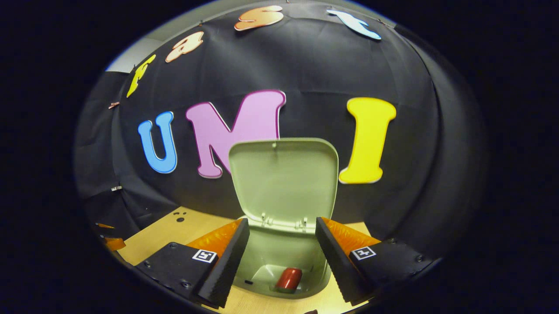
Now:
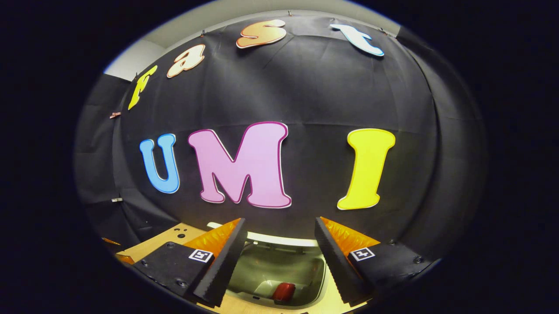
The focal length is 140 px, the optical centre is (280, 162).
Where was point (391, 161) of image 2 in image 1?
[393, 135]
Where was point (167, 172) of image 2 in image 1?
[165, 151]
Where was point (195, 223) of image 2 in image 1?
[194, 205]
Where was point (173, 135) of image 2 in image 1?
[171, 112]
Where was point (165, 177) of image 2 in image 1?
[163, 156]
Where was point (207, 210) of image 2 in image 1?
[205, 188]
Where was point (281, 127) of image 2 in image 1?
[278, 95]
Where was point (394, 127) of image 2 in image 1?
[394, 99]
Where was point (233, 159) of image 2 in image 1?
[230, 129]
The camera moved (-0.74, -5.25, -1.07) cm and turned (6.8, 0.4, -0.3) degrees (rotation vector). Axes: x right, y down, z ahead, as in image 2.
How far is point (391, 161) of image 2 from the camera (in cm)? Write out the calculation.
Match in image 1: (393, 135)
Lens distortion: too large to triangulate
Estimated depth ≈ 32.4 cm
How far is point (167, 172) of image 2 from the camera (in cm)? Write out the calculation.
Match in image 1: (165, 151)
Lens distortion: too large to triangulate
Estimated depth ≈ 44.7 cm
